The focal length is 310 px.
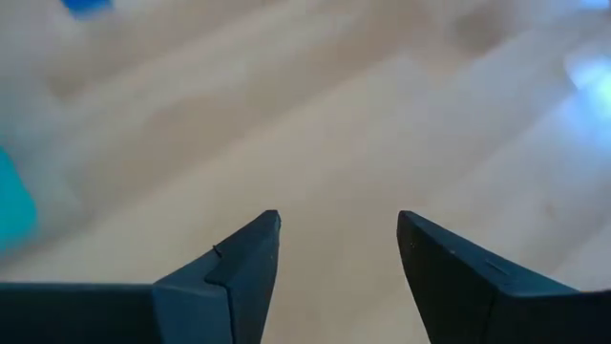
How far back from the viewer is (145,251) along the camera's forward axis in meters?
0.24

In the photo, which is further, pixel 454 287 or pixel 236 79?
pixel 236 79

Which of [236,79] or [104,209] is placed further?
[236,79]

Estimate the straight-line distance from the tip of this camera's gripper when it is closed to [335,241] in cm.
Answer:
17.5

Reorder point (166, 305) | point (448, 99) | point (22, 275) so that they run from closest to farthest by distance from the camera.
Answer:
point (166, 305) → point (22, 275) → point (448, 99)

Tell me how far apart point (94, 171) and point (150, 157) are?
0.04 m

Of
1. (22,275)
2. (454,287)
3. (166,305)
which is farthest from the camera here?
(22,275)

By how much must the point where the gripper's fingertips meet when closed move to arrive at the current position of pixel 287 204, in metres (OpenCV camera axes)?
(-0.028, 0.006, 0.164)

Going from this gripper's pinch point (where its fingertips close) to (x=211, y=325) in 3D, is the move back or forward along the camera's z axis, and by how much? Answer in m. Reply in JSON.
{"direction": "back", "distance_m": 0.056}

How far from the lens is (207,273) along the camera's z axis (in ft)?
0.21

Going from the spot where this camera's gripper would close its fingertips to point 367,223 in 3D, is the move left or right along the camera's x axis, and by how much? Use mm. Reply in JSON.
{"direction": "right", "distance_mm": 45}

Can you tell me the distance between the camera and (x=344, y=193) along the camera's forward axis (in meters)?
0.28

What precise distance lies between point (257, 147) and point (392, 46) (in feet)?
0.56

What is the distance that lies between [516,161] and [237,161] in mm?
294

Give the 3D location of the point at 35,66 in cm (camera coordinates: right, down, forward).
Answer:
(-21.4, -8.6, 24.0)

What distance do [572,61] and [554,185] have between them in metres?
0.15

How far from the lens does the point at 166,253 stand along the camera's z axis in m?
0.25

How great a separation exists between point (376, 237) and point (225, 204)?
14.0 centimetres

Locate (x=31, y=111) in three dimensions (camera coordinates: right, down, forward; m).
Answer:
(-0.214, -0.050, 0.237)

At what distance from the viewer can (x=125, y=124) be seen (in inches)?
9.86

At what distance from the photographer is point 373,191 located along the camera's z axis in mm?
292

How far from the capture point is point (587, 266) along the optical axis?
0.34 metres

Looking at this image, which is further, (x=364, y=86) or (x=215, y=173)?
(x=364, y=86)

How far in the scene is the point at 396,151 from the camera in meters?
0.30

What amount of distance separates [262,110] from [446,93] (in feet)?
0.63

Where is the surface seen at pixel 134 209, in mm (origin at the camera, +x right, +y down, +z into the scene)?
(-139, 28, 246)

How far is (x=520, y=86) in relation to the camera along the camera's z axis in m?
0.34
